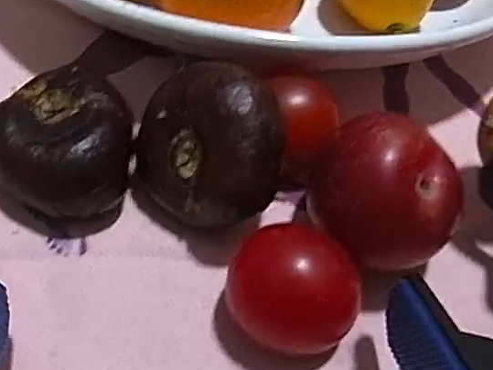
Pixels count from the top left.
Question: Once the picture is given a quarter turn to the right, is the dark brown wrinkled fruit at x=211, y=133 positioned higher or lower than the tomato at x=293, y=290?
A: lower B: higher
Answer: B

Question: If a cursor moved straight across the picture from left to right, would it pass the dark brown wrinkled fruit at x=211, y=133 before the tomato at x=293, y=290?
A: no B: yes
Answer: B

